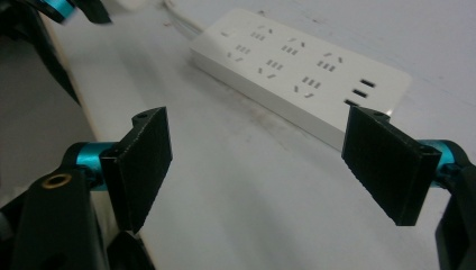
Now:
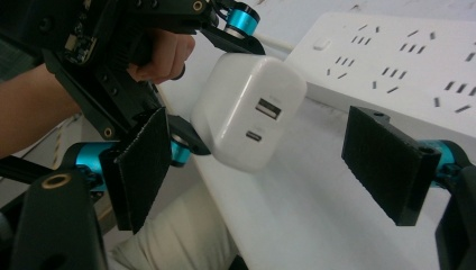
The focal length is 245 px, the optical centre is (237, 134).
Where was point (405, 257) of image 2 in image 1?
[261, 198]
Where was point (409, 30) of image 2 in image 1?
[290, 37]
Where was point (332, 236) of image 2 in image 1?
[212, 186]
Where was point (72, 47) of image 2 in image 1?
out of view
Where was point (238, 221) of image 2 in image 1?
hidden
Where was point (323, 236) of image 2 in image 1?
[204, 186]
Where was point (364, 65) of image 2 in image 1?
[256, 55]
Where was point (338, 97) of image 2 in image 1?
[233, 76]
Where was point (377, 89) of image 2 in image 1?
[262, 74]
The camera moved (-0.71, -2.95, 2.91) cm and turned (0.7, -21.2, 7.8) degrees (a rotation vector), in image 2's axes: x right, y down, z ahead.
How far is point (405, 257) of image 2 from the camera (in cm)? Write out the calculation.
Match in image 1: (261, 198)
Lens distortion: small
With the camera's turn undone = (261, 198) rotated by (-0.7, 21.2, -7.8) degrees = (371, 198)
Parallax in y = 198 - 257 = -59 px
Pixels from centre = 198 - 134 = 64 px
Depth = (focal length * move down - pixels from centre * move ahead) / parallax = (245 * (-2.95) - 64 * 2.91) / (-59) = (-722.75 - 186.24) / (-59) = -908.99 / (-59) = 15.4 cm
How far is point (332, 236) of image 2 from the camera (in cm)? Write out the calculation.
Match in image 1: (212, 186)
Lens distortion: small
With the camera's turn undone = (212, 186) rotated by (-0.7, 21.2, -7.8) degrees = (312, 188)
Parallax in y = 188 - 236 = -48 px
Pixels from centre = 188 - 134 = 54 px
Depth = (focal length * move down - pixels from centre * move ahead) / parallax = (245 * (-2.95) - 54 * 2.91) / (-48) = (-722.75 - 157.14) / (-48) = -879.89 / (-48) = 18.3 cm
